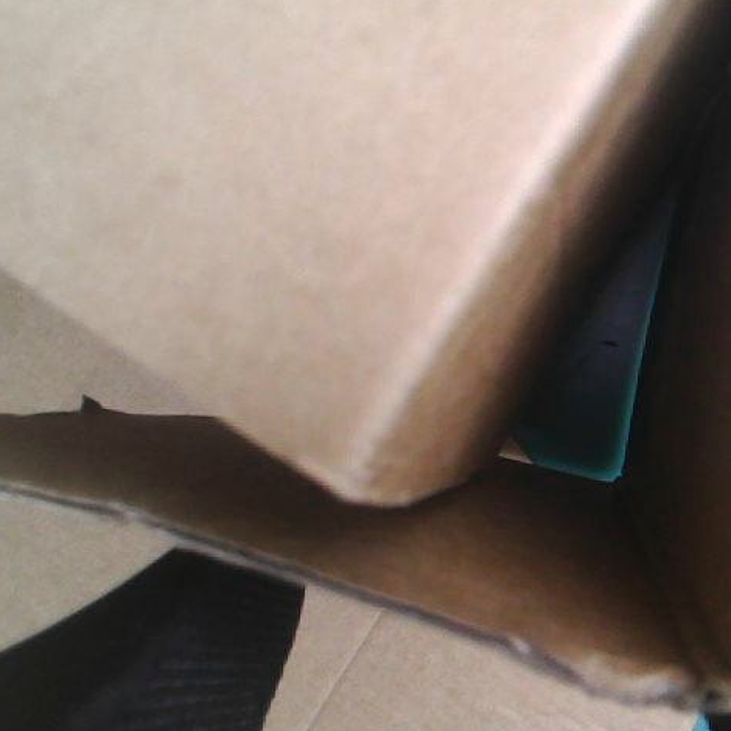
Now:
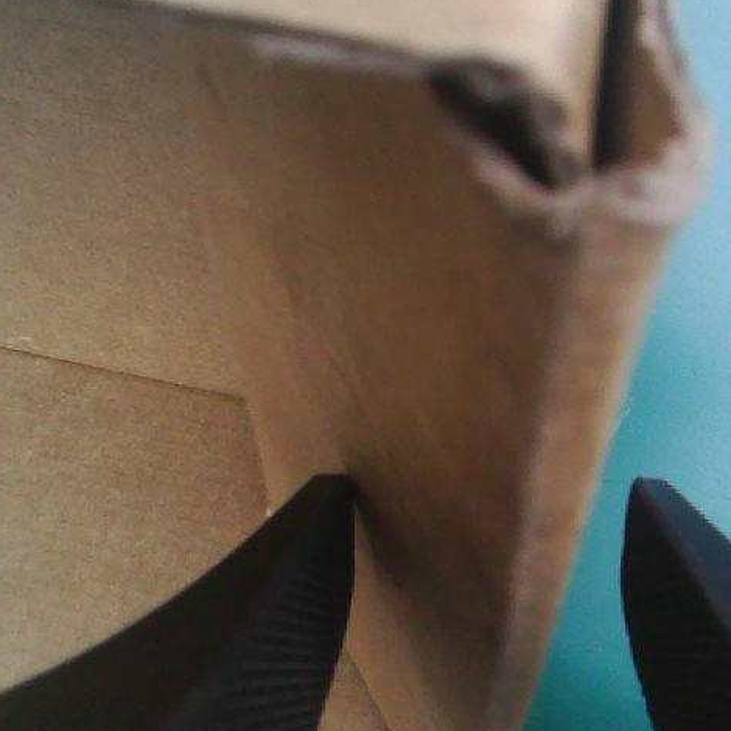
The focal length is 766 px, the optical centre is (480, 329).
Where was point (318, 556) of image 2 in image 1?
on the gripper
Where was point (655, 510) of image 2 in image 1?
on the gripper
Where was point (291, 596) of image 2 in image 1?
on the gripper
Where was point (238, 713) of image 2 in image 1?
on the gripper
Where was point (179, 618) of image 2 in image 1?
on the gripper
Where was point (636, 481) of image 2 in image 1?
on the gripper
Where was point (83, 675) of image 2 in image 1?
on the gripper
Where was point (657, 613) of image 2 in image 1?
on the gripper
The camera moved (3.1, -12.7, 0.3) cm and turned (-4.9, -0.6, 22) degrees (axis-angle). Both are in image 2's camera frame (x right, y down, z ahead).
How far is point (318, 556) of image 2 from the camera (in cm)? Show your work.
In image 1: it moves with the camera, so can't triangulate
Depth ≈ 9.9 cm
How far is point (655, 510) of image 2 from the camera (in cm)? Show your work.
In image 1: it moves with the camera, so can't triangulate
Depth ≈ 10.5 cm
